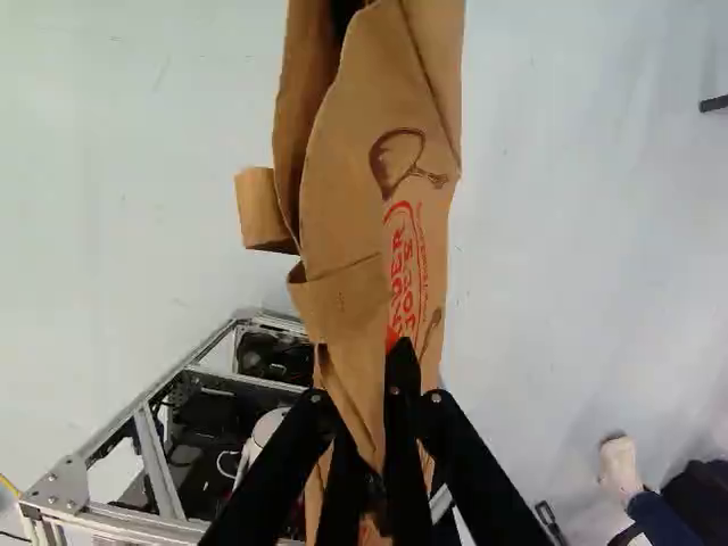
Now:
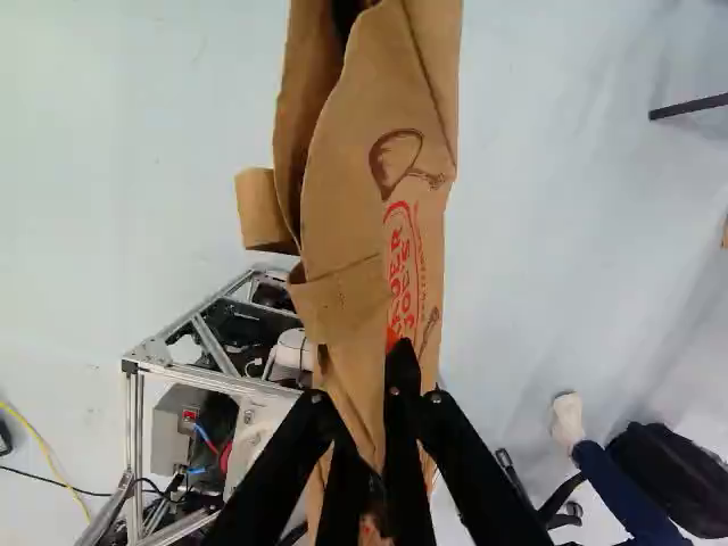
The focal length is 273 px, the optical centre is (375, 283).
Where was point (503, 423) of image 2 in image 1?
[544, 472]
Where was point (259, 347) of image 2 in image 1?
[235, 431]
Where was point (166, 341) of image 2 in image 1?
[89, 460]
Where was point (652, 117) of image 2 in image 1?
[703, 109]
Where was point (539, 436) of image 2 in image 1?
[586, 485]
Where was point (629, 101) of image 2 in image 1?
[676, 91]
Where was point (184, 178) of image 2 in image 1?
[154, 214]
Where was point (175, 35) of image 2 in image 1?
[134, 53]
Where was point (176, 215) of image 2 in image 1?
[148, 256]
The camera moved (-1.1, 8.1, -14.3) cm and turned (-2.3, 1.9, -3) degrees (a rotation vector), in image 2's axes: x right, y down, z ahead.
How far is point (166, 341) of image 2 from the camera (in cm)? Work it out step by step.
Same point in image 1: (89, 460)
Lens distortion: too large to triangulate
Estimated depth ≈ 44.4 cm
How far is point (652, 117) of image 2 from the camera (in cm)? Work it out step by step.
Same point in image 1: (703, 109)
Lens distortion: too large to triangulate
Estimated depth ≈ 79.5 cm
